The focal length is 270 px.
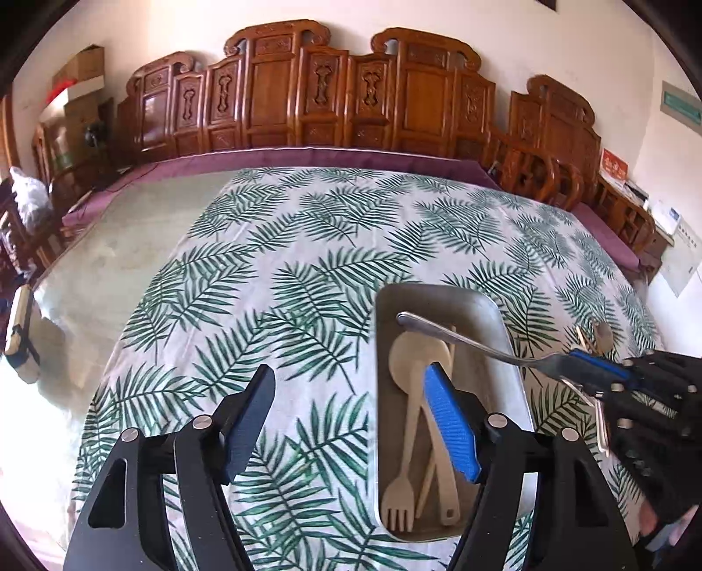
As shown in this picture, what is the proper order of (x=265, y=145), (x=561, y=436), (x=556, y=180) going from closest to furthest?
(x=561, y=436)
(x=556, y=180)
(x=265, y=145)

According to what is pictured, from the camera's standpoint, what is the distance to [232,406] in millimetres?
82

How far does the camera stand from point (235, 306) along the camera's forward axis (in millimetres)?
280

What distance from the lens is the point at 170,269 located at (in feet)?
1.037

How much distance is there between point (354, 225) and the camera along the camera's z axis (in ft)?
1.316

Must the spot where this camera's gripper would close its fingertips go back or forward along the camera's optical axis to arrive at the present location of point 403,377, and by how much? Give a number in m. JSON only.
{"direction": "forward", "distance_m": 0.089}

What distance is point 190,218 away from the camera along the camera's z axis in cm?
40.9

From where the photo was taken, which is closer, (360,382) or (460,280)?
(360,382)

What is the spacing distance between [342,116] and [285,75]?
1.143ft

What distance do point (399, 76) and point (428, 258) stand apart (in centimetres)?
106.7

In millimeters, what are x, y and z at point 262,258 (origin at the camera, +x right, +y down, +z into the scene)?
(-116, -54, 338)

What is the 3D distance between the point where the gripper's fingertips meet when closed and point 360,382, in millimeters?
108

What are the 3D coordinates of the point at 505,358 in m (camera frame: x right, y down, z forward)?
(0.134, 0.052, 0.202)

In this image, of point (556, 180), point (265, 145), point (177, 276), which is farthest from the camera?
point (265, 145)

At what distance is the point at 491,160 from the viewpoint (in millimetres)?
990

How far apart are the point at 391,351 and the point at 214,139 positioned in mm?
1352

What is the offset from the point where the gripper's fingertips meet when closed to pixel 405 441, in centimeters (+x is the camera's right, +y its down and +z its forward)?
(4.5, 8.1, 6.4)

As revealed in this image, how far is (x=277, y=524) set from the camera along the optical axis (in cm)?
14.0

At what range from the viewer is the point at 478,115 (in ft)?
3.090

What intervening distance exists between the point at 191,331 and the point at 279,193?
324mm

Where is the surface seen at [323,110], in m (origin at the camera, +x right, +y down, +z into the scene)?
(-0.120, -0.831, 0.981)

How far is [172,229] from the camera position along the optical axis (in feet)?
1.266

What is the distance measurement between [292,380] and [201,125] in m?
1.390

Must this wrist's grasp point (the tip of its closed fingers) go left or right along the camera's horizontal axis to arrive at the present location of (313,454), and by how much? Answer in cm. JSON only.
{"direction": "left", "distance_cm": 2.8}

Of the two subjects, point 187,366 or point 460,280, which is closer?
point 187,366

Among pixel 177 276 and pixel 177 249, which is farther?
pixel 177 249

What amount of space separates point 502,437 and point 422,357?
0.166 metres
